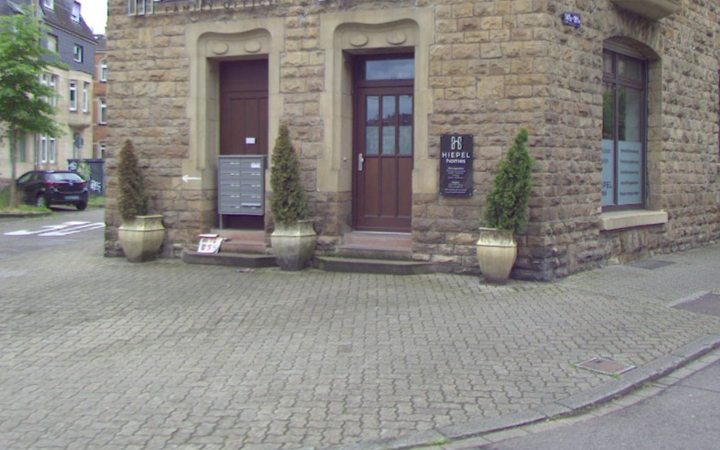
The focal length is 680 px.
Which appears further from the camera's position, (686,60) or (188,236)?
(686,60)

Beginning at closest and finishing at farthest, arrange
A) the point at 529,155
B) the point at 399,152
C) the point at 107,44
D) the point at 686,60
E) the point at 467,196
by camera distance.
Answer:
the point at 529,155, the point at 467,196, the point at 399,152, the point at 107,44, the point at 686,60

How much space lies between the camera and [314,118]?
9686mm

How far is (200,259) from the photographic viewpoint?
10.2m

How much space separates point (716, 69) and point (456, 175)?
7379 mm

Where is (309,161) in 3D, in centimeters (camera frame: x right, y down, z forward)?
(-74, -89, 976)

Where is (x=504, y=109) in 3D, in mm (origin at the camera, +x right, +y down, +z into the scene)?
(1903, -1465, 8744)

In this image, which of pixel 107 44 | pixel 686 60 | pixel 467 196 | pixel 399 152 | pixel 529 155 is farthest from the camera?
pixel 686 60

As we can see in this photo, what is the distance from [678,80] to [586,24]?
11.6 ft

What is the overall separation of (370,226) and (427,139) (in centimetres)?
170

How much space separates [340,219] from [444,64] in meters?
2.58

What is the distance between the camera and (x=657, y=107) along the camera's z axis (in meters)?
11.3

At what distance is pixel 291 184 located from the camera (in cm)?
931

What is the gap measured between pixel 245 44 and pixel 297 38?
0.91 metres

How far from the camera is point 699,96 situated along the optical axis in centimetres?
1235

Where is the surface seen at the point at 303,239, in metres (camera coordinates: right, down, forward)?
(-0.77, 0.18, 9.36)

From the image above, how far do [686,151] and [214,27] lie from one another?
27.8 ft

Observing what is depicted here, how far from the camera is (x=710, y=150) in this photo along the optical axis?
41.5 feet

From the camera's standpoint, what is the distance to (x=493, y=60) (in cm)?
874

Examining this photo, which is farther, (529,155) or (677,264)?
(677,264)

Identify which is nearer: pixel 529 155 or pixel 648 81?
pixel 529 155

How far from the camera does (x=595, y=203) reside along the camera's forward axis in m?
9.62

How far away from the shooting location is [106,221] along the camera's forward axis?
36.3 feet
